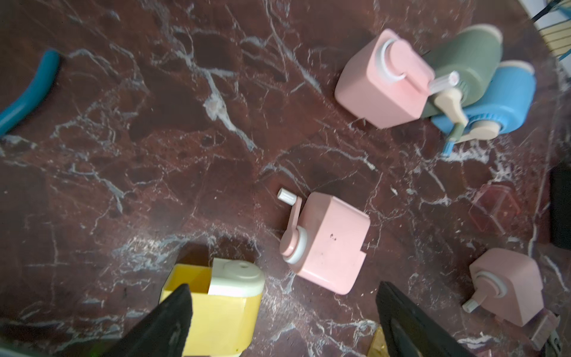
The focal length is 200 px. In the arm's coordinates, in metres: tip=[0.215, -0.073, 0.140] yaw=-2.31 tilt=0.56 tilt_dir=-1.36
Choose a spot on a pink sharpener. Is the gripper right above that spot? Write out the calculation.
Pink sharpener: at (327, 243)
Spot straight below the gripper: (244, 224)
Offset right in the picture ~ 0.068 m
Offset up in the picture ~ -0.009 m
Picture right, in the arm's axes = (cos(yaw), sin(yaw)) = (cos(-2.31), sin(-2.31)) = (-0.674, -0.739)
Picture up, in the arm's axes = (-sin(yaw), cos(yaw)) = (0.739, -0.674)
Move = offset right * picture right + offset up * picture up = 0.068 * (-0.674, -0.739) + (-0.009) * (0.739, -0.674) = (-0.052, -0.044) m
New position = tip + move = (0.215, -0.073) + (-0.052, -0.044) = (0.163, -0.117) m
Distance to move = sqrt((-0.052)**2 + (-0.044)**2) = 0.068 m
Lined up (within 0.02 m)? 0.068 >= 0.02, so no
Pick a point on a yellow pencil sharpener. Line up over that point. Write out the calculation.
Yellow pencil sharpener: at (222, 311)
Spot straight below the gripper: (244, 224)
Offset right in the picture ~ -0.025 m
Offset up in the picture ~ -0.055 m
Picture right, in the arm's axes = (cos(yaw), sin(yaw)) = (cos(-2.31), sin(-2.31)) = (-0.674, -0.739)
Picture up, in the arm's axes = (-sin(yaw), cos(yaw)) = (0.739, -0.674)
Move = offset right * picture right + offset up * picture up = -0.025 * (-0.674, -0.739) + (-0.055) * (0.739, -0.674) = (-0.024, 0.056) m
New position = tip + move = (0.215, -0.073) + (-0.024, 0.056) = (0.191, -0.017) m
Distance to move = sqrt((-0.024)**2 + 0.056**2) = 0.061 m
Lined up before the move (within 0.02 m)? 0.061 >= 0.02, so no
